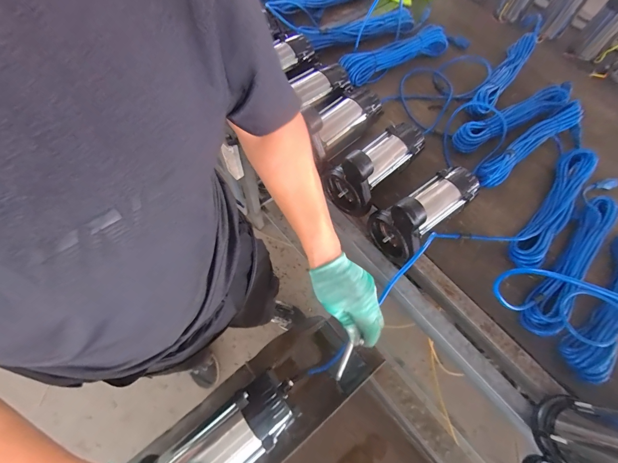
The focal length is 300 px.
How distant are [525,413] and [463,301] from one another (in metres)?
0.206

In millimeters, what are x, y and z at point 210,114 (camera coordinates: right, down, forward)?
(-82, -97, 245)

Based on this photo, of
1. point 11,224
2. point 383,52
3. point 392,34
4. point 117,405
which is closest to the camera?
point 11,224

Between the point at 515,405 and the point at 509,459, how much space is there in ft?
2.736

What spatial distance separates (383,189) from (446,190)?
147 millimetres

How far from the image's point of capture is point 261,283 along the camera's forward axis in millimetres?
675

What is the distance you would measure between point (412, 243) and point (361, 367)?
241mm

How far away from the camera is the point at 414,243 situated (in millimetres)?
533

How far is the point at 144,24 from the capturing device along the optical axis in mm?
174

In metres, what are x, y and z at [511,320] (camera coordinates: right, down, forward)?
(0.407, 0.179, 0.594)

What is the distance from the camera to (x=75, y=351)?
0.282 metres

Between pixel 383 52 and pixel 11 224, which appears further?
pixel 383 52

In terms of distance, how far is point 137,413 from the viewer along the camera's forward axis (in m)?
1.114

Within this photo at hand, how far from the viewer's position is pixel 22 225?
0.168 meters

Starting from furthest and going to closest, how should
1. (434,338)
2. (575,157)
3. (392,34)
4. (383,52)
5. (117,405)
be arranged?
(117,405) > (392,34) > (383,52) > (575,157) > (434,338)

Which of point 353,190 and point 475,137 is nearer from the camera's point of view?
point 353,190

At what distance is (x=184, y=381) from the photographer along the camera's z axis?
47.81 inches

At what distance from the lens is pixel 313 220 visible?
426mm

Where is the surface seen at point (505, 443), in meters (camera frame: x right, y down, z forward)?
(0.710, 0.767, 1.068)

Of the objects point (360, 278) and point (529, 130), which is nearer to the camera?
point (360, 278)

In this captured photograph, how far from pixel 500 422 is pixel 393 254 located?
3.115 feet

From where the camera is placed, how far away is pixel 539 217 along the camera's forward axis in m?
0.626

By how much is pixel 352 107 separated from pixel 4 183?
631mm
